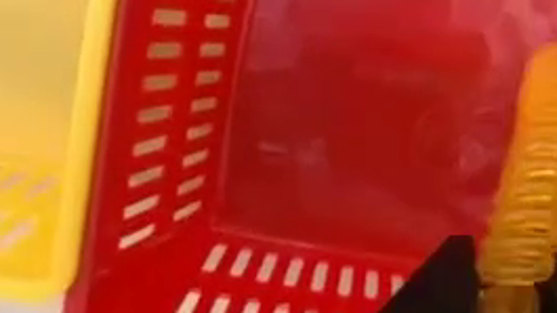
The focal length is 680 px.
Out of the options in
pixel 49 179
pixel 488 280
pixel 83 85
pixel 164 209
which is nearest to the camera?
pixel 488 280

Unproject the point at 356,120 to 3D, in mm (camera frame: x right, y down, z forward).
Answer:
(21, -10, 187)

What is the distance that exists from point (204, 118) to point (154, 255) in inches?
1.40

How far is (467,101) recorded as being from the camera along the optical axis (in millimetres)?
181

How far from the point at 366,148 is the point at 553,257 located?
102 mm

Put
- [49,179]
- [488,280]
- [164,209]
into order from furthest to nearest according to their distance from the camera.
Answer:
[49,179] → [164,209] → [488,280]

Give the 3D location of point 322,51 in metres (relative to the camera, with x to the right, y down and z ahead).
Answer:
(0.012, -0.028, 0.185)

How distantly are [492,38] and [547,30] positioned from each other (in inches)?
0.59

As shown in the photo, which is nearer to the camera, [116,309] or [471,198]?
[116,309]

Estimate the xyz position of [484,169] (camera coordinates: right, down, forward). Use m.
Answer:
(0.057, 0.004, 0.184)

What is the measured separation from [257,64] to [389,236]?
0.196ft

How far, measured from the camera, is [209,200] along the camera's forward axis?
194 millimetres

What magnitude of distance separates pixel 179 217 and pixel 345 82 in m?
0.055

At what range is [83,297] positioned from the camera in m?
0.150

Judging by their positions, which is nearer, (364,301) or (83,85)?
(83,85)

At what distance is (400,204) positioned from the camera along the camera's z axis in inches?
7.45

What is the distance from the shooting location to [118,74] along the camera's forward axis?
0.141 meters

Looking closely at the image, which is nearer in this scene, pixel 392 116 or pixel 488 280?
pixel 488 280

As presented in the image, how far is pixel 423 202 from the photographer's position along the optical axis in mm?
188

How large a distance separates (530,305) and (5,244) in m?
0.115

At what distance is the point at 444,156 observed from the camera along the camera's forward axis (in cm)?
18.5

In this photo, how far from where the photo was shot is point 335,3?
0.181m

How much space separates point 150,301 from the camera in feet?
0.535
